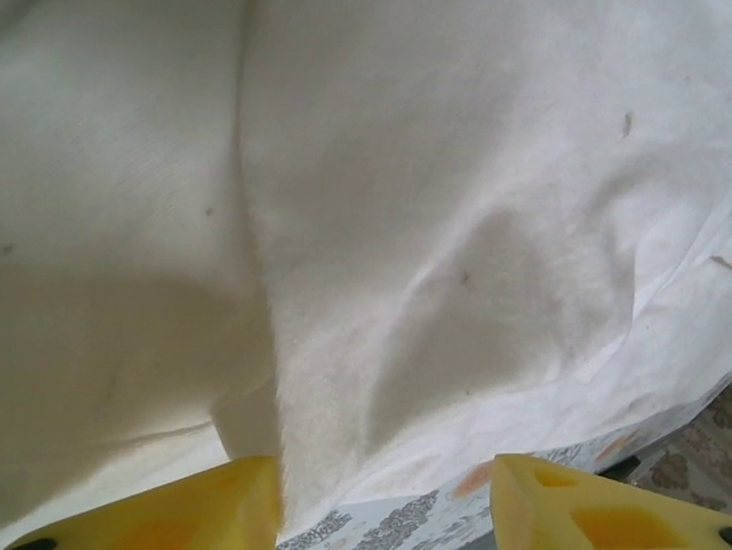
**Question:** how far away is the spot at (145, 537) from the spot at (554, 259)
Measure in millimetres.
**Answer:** 106mm.

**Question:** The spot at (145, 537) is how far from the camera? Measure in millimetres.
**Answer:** 71mm.

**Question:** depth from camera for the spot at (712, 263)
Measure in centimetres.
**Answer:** 27.7cm.

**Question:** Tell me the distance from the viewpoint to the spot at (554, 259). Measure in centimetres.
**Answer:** 13.1cm.

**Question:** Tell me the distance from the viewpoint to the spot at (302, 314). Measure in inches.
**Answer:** 4.0in.

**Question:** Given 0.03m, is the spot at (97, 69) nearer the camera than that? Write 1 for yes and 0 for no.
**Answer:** 0

